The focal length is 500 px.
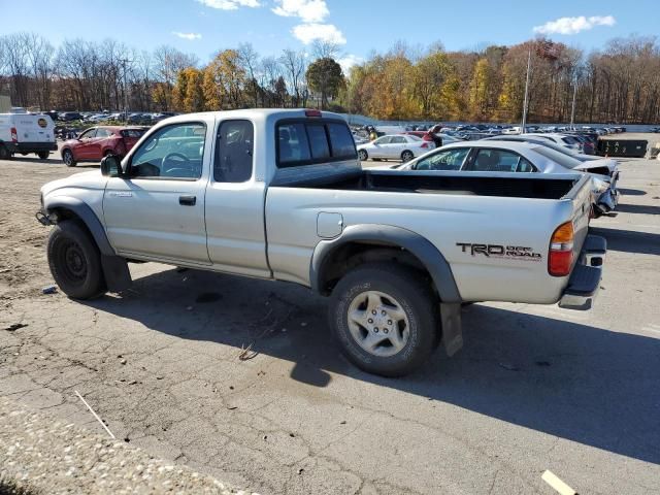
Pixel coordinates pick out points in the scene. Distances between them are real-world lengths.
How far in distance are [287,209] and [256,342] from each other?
1.29 m

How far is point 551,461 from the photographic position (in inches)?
111

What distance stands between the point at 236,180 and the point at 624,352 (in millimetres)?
3536

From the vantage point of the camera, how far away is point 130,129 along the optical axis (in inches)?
822

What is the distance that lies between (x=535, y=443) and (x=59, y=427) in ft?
9.59

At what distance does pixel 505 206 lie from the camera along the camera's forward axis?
10.3 feet

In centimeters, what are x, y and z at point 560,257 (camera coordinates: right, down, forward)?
(141, 6, 308)

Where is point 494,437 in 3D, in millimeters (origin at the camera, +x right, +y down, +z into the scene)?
(996, 1152, 3057)

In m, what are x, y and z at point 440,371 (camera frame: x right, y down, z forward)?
(0.86, 0.96, 3.91)

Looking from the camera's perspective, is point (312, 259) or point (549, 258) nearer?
point (549, 258)

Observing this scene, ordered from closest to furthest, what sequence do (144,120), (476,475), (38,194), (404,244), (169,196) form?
(476,475) < (404,244) < (169,196) < (38,194) < (144,120)

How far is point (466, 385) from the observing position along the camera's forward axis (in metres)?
3.70

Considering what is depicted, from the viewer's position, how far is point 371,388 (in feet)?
12.0

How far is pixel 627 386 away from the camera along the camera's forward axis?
363cm

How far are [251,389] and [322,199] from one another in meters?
1.49

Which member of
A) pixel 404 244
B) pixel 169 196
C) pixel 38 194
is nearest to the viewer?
pixel 404 244

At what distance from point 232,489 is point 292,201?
2.06 metres

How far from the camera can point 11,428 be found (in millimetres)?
3162

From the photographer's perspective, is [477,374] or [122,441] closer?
[122,441]

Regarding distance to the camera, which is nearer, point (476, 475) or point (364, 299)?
point (476, 475)

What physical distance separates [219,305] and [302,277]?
1.69 m

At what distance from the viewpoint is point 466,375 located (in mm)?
3842

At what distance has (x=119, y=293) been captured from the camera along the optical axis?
5.79 metres
